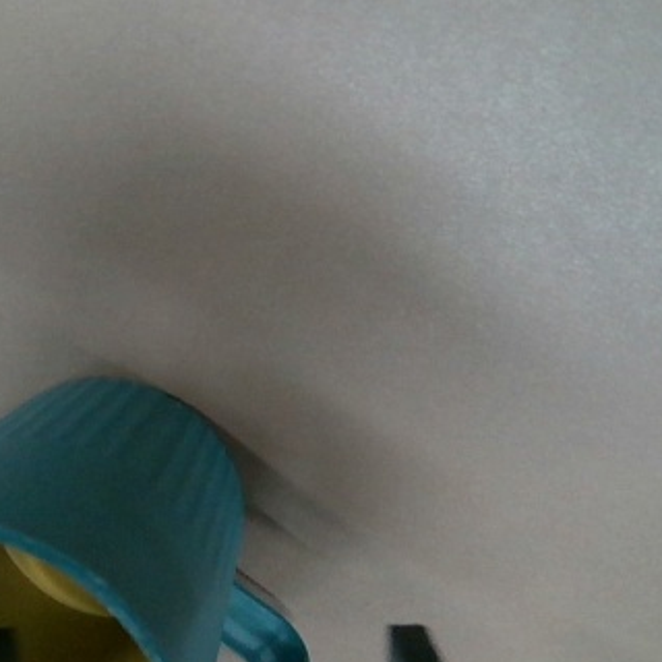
According to the wrist camera, the cup located at (108, 487) sits relative to the claw's center line at four centimetres up.
To grasp the cup located at (108, 487), the jaws have to slide left.
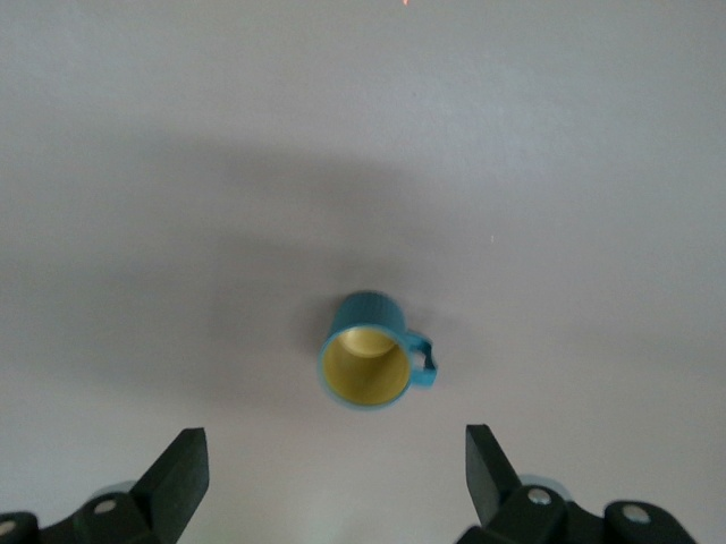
To grasp the cup located at (363, 365), the jaws have to slide right.
